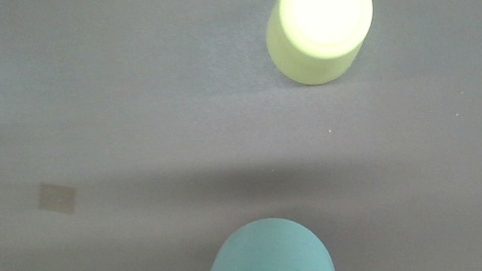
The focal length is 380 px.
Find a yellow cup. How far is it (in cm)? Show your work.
Location: (320, 19)
Opposite edges: (277, 1), (361, 43)
Size in the image = √((361 - 277)² + (43 - 1)²) = 94 px
Physical size ≈ 5.7 cm
Distance from the camera = focal length × physical size / size in the image = 380 × 5.7 / 94 = 23.0 cm
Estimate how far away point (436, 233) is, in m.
0.34
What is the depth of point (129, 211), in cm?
32.2
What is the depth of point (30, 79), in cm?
29.9
